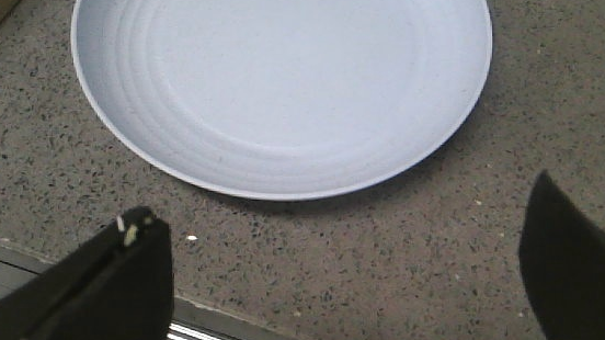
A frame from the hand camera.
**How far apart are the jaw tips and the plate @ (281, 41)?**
About 21.5 centimetres

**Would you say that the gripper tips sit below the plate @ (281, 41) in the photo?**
Yes

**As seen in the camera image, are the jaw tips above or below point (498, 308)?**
Above

